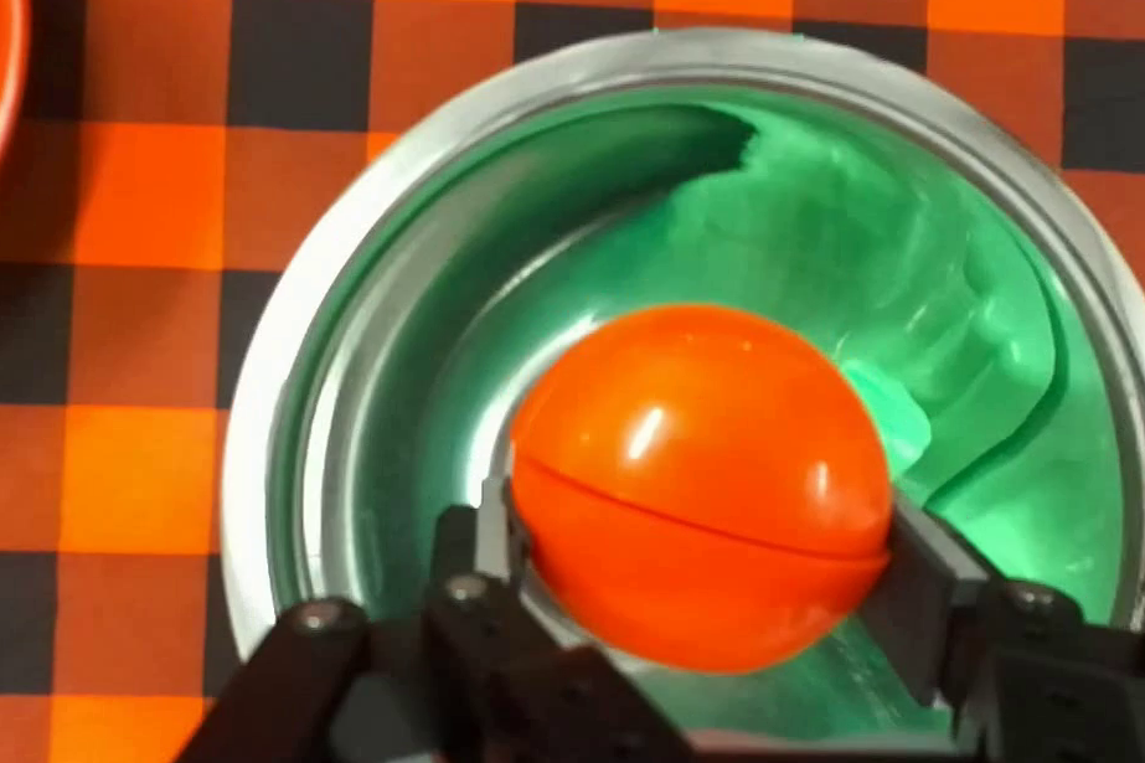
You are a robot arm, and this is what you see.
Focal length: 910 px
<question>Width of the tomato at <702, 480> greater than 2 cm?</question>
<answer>Yes.</answer>
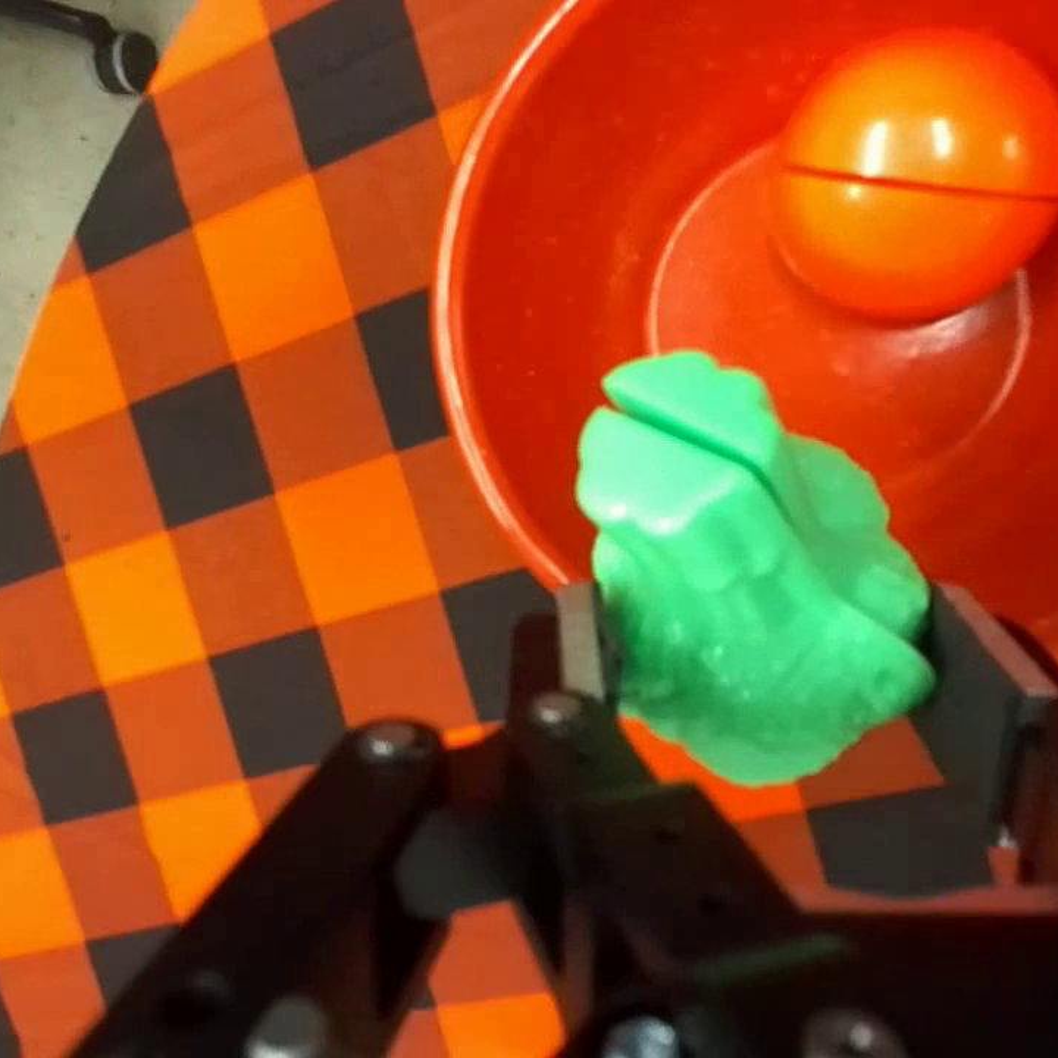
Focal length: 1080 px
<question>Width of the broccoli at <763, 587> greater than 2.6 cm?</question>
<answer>Yes.</answer>
